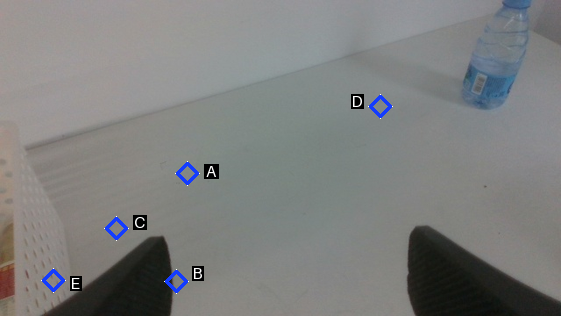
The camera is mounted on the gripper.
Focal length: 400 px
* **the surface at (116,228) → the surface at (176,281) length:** 114 mm
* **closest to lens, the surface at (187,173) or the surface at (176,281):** The surface at (176,281)
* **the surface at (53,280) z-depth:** 364 mm
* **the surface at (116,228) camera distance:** 474 mm
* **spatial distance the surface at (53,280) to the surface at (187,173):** 212 mm
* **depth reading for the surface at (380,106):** 622 mm
